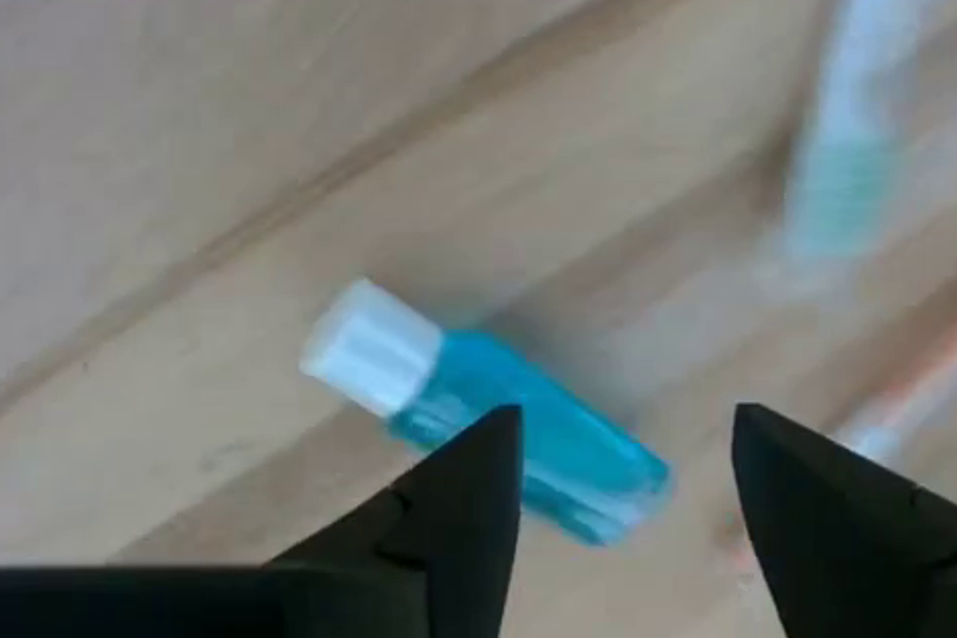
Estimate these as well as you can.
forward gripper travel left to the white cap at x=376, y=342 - 0.024 m
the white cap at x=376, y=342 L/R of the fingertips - left
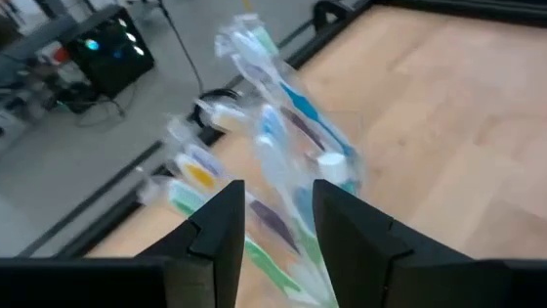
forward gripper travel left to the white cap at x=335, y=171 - 0.132 m
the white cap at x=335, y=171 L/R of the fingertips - right
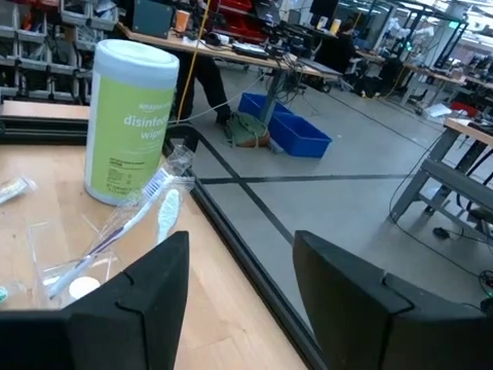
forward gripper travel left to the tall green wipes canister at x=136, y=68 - 0.316 m
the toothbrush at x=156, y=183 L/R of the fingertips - left
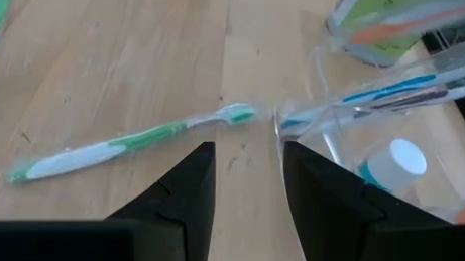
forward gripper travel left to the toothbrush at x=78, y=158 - 0.091 m
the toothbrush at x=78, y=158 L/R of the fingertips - left
